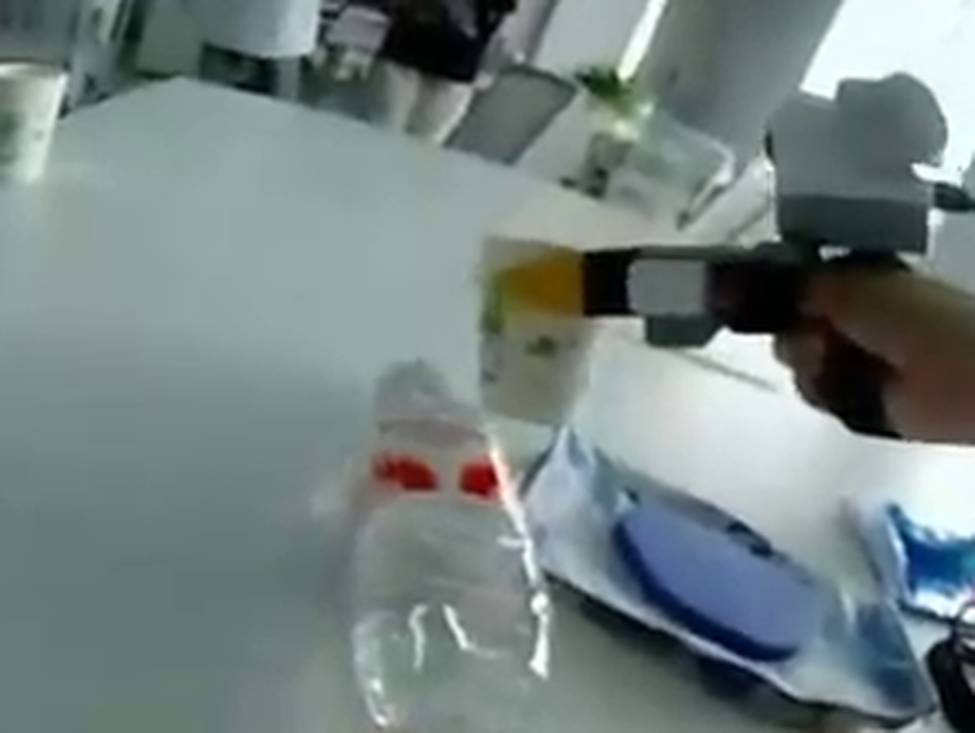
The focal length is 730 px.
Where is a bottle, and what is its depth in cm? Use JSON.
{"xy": [451, 632], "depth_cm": 19.1}
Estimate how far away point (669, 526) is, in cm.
33.7
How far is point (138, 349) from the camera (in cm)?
31.4
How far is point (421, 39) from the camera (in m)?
2.35
